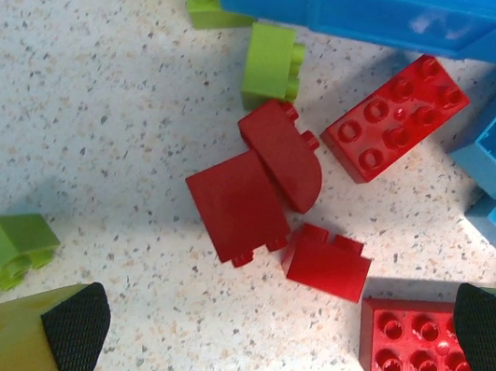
- If we want the red lego at (368, 139) and the lime brick at (275, 58) less likely to touch, which way should the red lego at (368, 139) be nudged sideways in the picture, left or right?
Options: right | left
- right
- Between the lime brick at (275, 58) and the red lego at (368, 139), which has the smaller pixel column number, counting from the image's left edge: the red lego at (368, 139) or the lime brick at (275, 58)?
Options: the red lego | the lime brick
- the lime brick
